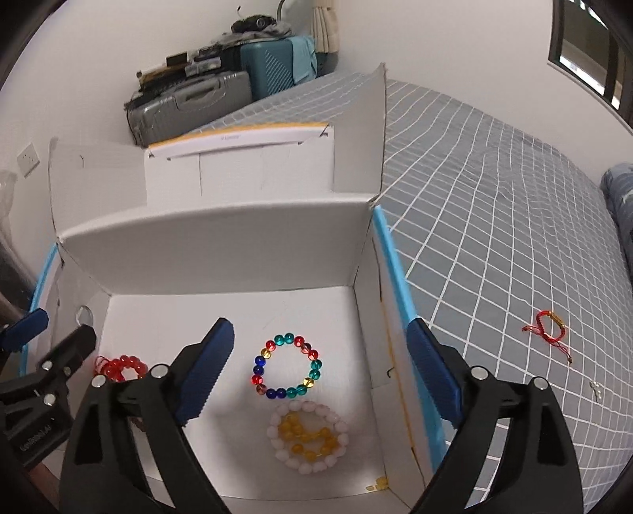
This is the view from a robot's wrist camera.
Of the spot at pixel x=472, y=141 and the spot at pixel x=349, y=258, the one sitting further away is the spot at pixel x=472, y=141.
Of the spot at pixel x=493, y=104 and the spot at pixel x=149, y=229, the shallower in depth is the spot at pixel x=149, y=229.
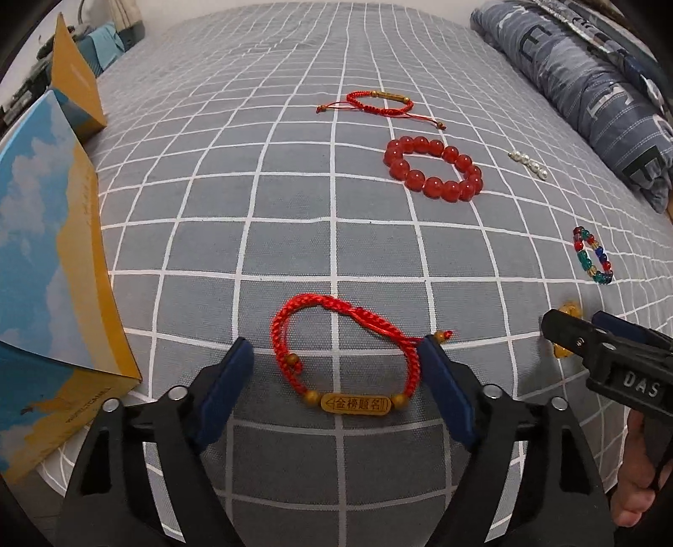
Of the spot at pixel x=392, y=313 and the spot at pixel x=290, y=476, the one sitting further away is the spot at pixel x=392, y=313.
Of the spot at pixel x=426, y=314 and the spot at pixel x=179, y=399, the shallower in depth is the spot at pixel x=179, y=399.
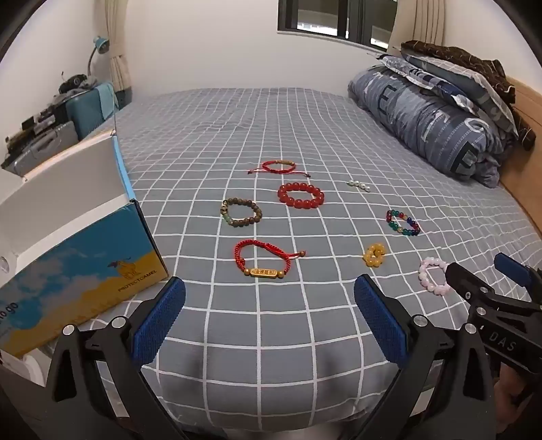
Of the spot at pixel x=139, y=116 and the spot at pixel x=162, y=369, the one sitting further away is the spot at pixel x=139, y=116.
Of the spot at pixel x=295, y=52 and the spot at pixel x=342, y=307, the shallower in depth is the spot at pixel x=342, y=307.
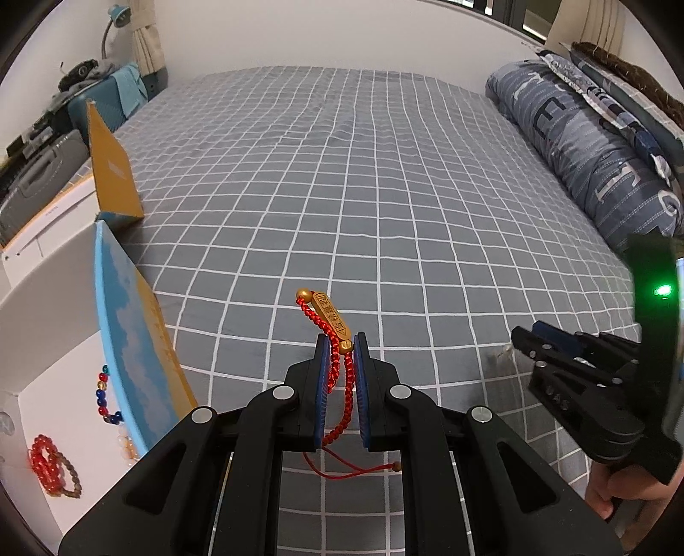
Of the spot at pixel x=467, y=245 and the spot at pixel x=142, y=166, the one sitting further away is the spot at pixel x=142, y=166.
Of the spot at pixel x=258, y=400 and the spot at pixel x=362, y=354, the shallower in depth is the spot at pixel x=258, y=400.
